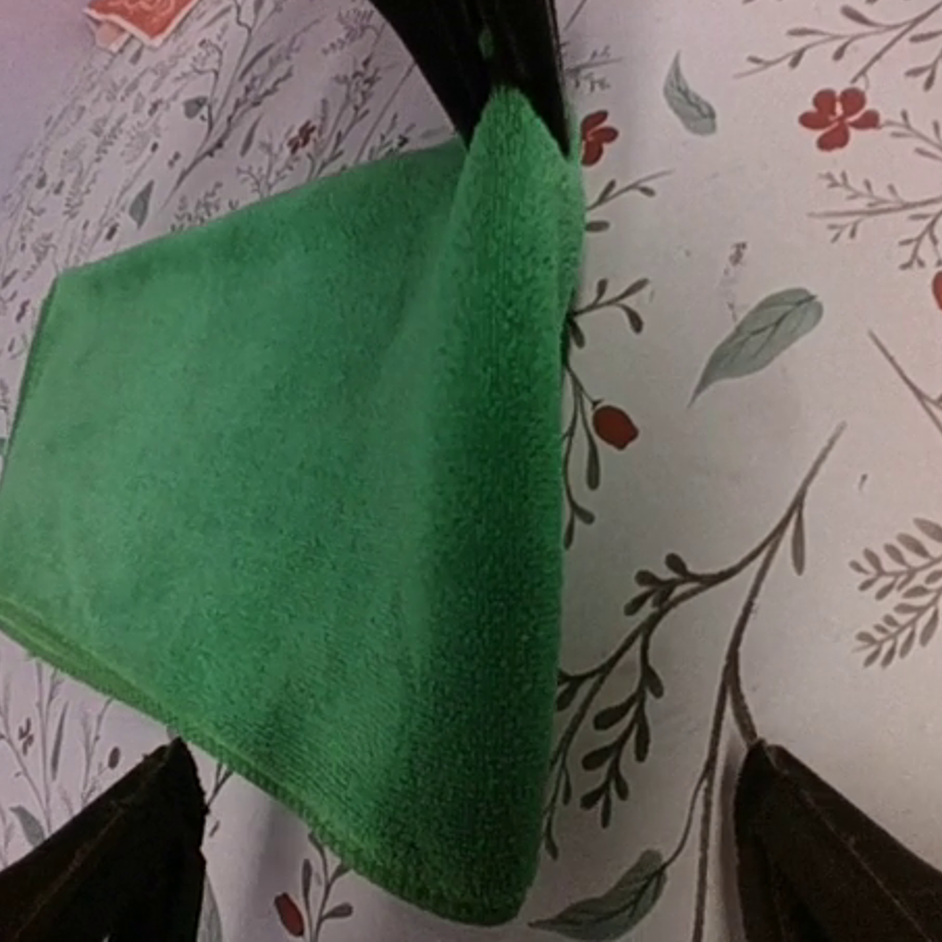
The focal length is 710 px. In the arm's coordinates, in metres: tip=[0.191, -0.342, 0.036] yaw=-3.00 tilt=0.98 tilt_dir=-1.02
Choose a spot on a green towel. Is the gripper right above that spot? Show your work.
Green towel: at (273, 520)
Going straight down, the gripper lands at: (547, 779)
Offset right in the image ≈ -0.064 m
Offset up in the image ≈ 0.056 m
Image right, in the arm's axes = (cos(yaw), sin(yaw)) = (cos(-3.00), sin(-3.00)) = (-0.990, -0.141)
Image up, in the arm's axes = (-sin(yaw), cos(yaw)) = (0.141, -0.990)
Move = offset right · image right + offset up · image up = -0.064 · (-0.990, -0.141) + 0.056 · (0.141, -0.990) = (0.071, -0.046) m
Goal = tip + move = (0.191, -0.342) + (0.071, -0.046) = (0.262, -0.388) m
Distance to move = √(0.071² + (-0.046)²) = 0.085 m
Lined up (within 0.02 m)? 0.085 ≥ 0.02, so no
